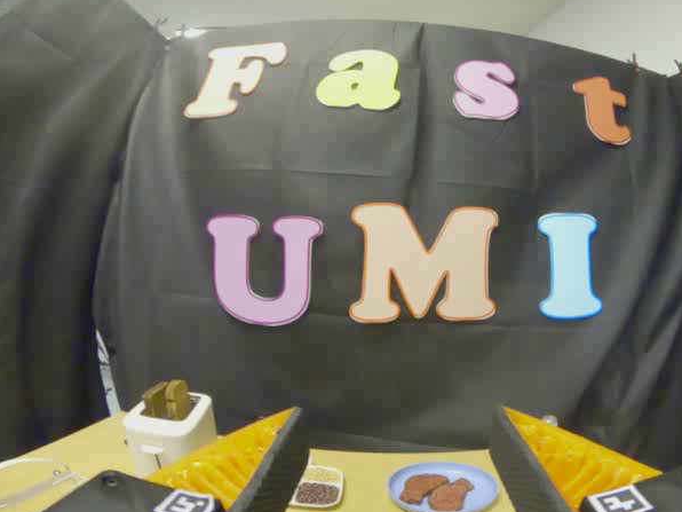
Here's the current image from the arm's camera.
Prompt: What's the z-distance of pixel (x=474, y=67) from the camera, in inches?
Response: 38.1 inches

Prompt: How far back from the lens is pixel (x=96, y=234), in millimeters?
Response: 994 millimeters

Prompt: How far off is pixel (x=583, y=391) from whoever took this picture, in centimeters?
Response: 74.5 centimeters

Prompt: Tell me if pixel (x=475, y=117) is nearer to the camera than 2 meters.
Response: yes

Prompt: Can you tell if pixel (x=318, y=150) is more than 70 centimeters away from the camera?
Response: yes

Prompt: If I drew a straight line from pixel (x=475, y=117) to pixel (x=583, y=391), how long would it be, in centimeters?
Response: 89.6 centimeters

